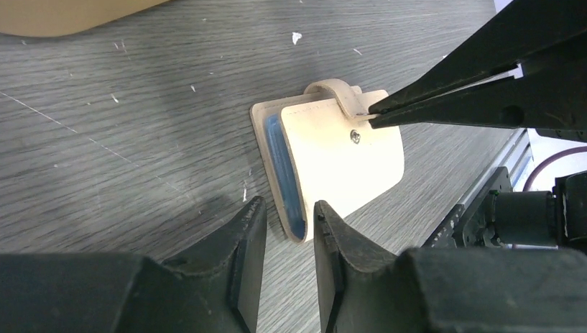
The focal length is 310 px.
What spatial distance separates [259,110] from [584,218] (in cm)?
33.1

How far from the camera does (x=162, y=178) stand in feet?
0.436

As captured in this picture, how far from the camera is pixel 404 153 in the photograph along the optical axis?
272 millimetres

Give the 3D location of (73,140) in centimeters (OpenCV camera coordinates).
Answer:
(-8.1, -0.9, 11.3)

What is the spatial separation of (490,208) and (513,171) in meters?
0.186

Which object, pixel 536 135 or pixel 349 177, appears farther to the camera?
pixel 536 135

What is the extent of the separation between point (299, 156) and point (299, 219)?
0.117 feet

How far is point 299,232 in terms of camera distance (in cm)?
17.1

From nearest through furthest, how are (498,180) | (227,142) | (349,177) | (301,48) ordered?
1. (227,142)
2. (349,177)
3. (301,48)
4. (498,180)

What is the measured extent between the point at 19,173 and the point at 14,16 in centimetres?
5.3

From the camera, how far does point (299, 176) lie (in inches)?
6.14

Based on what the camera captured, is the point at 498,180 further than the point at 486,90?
Yes

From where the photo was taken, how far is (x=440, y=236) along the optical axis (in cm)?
30.0

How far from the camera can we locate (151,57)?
0.135m

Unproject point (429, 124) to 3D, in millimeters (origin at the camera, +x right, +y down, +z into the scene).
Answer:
(136, -42, 310)

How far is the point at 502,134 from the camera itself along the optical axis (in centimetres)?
47.3

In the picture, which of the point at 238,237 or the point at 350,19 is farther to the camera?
the point at 350,19

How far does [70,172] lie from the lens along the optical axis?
0.366 feet

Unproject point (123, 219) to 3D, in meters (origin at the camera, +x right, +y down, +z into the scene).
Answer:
(-0.067, 0.021, 0.121)

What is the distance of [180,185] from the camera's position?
13.8 cm

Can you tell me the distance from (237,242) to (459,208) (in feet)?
1.043

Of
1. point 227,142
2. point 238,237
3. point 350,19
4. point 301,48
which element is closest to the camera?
point 238,237

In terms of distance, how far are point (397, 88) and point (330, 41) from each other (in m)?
0.089
